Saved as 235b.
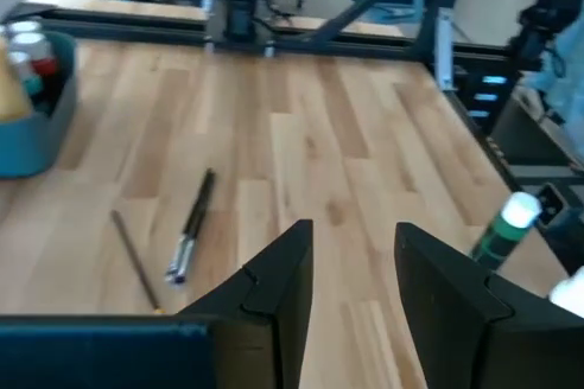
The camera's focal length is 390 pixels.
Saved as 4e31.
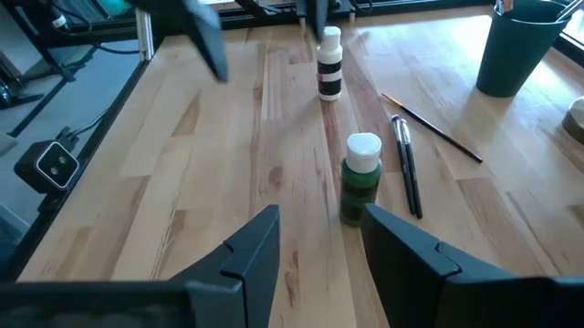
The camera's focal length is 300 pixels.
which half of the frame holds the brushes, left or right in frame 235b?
left
